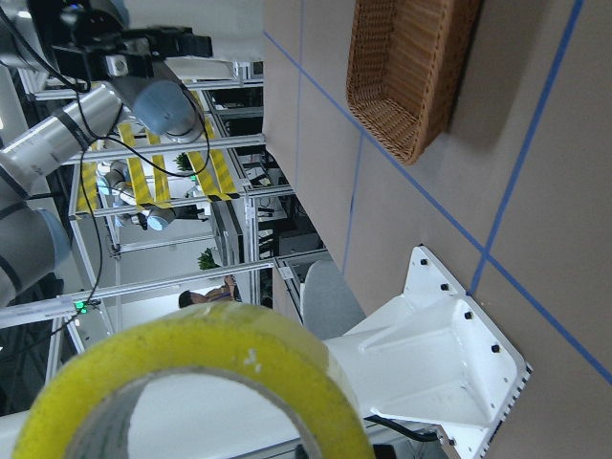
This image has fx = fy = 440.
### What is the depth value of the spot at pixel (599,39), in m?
Roughly 0.407 m from the viewpoint.

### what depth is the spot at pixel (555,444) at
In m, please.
Maybe 0.534 m.

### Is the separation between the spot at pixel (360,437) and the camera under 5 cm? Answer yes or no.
No

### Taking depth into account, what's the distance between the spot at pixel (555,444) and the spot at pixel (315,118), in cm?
It comes to 87.9 cm.

